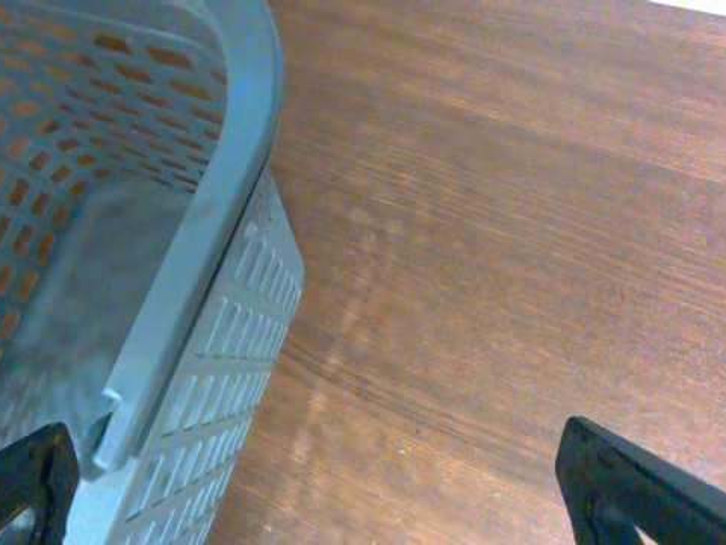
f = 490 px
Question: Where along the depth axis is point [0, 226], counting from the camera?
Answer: 362 millimeters.

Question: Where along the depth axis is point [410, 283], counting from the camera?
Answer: 424 millimeters.

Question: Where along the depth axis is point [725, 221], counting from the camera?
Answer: 408 millimeters.

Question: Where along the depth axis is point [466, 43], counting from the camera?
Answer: 471 millimeters.

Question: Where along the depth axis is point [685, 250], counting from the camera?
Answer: 407 millimeters.

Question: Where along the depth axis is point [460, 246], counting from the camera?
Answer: 427 millimeters.

